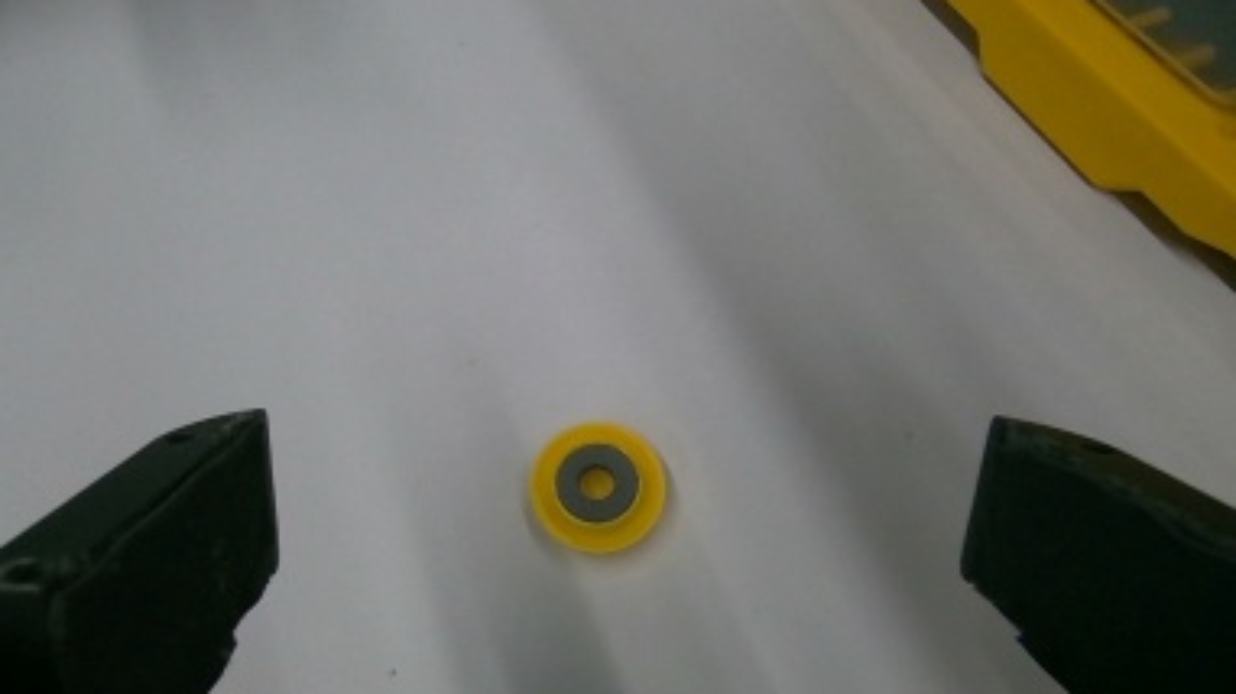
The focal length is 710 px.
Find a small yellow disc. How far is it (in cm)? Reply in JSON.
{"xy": [598, 481], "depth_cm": 15.8}
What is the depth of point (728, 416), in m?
0.167
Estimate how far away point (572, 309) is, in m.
0.182
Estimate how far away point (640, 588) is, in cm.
15.1
